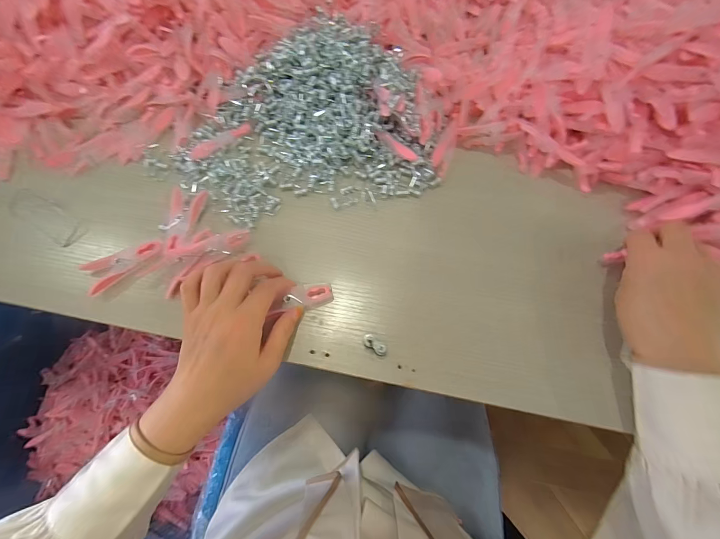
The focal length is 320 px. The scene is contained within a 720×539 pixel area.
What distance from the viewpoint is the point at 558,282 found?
1.123ft

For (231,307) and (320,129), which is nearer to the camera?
(231,307)

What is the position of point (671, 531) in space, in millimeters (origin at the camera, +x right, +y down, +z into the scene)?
(222, 187, 230)

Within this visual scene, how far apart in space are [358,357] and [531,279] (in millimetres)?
205

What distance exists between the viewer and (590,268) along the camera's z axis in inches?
13.43

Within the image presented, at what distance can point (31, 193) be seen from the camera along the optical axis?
36.0 cm

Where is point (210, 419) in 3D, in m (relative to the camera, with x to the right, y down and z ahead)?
(-0.117, 0.118, 0.253)

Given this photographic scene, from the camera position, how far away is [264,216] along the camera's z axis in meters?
0.358

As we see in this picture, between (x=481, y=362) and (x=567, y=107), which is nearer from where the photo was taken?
(x=481, y=362)

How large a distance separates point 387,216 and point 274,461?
345 mm

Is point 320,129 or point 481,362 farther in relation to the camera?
point 320,129

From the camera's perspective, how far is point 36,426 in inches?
31.76

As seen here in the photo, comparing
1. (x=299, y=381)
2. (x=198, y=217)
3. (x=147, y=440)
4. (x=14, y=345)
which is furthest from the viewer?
(x=14, y=345)

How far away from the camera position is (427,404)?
44.9 centimetres

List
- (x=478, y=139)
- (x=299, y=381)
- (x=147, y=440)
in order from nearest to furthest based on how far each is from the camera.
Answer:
(x=147, y=440)
(x=478, y=139)
(x=299, y=381)

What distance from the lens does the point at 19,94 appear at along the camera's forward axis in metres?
0.404

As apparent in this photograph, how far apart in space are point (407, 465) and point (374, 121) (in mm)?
439

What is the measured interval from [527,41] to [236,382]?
515 millimetres

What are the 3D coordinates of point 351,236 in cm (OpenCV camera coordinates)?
(-1.0, -3.6, 35.6)

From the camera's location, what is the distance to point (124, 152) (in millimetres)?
386

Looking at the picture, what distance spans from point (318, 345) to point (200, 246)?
0.159 m

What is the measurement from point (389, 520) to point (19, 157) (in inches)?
21.83

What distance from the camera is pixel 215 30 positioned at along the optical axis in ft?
1.358
